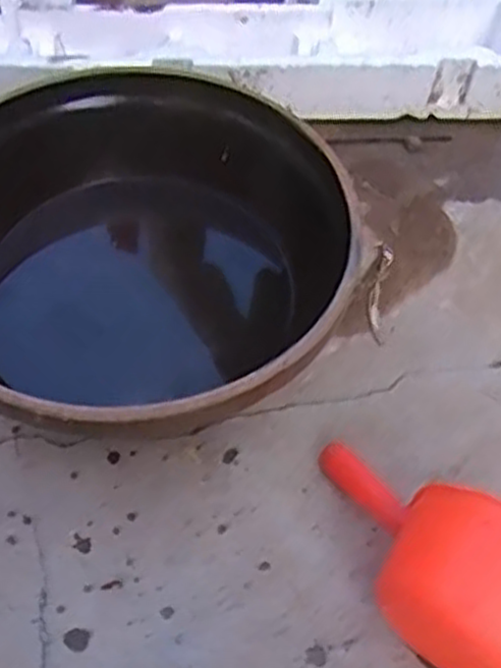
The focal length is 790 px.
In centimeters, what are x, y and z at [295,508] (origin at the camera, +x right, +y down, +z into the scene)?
(4.5, 17.3, 77.3)

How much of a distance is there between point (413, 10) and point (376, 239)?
0.39 m

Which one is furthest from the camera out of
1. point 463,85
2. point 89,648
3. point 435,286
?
point 463,85

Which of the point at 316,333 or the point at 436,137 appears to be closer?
the point at 316,333

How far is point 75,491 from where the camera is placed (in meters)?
0.78

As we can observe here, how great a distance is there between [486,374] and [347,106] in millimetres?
432

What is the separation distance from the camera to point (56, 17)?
1.13 m

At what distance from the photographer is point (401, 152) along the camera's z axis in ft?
3.63

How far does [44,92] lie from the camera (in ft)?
2.86

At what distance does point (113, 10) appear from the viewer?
112.7 cm

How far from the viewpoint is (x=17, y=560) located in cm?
72.5

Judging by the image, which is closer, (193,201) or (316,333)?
(316,333)

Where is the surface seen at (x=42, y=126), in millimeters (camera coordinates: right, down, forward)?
(-226, -222, 879)

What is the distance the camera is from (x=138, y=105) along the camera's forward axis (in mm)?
908

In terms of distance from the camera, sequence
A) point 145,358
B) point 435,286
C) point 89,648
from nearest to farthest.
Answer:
point 89,648 < point 145,358 < point 435,286

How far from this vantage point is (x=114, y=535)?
0.75 metres

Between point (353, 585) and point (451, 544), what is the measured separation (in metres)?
0.15

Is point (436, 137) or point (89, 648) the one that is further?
point (436, 137)

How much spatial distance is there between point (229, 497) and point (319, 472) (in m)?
0.09

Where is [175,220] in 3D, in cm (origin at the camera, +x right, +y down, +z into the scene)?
(-8.7, -12.8, 92.8)

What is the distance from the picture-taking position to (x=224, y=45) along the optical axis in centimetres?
115.6

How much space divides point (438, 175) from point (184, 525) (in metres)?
0.59

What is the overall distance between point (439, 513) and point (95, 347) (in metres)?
0.41
